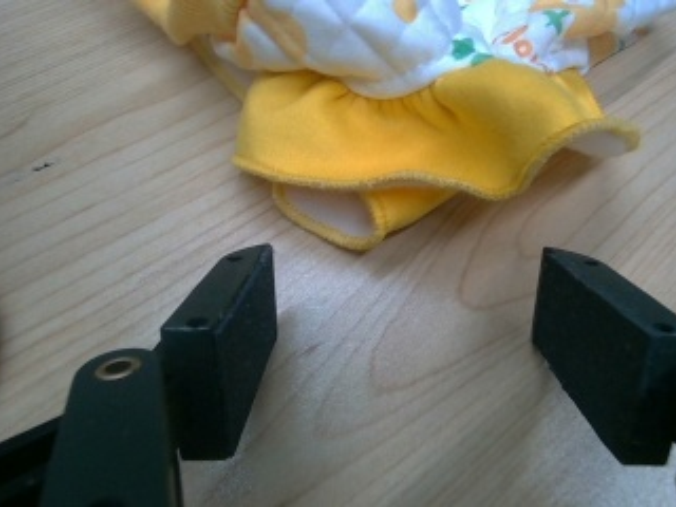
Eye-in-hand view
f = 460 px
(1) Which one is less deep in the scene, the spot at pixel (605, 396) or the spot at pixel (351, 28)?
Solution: The spot at pixel (605, 396).
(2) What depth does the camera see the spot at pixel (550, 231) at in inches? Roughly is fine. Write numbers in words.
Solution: Five inches.
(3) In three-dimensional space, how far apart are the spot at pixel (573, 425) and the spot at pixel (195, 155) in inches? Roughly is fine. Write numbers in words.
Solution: Five inches.
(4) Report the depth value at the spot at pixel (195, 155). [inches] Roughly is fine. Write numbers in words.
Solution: Five inches.
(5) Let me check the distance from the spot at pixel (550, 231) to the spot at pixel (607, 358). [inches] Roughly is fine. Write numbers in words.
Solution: Two inches.
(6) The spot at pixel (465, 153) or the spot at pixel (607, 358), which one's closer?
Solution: The spot at pixel (607, 358).
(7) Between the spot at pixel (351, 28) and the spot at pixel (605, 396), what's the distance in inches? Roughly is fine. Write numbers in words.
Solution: Four inches.
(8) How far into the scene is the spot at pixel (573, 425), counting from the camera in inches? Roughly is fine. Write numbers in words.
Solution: Four inches.
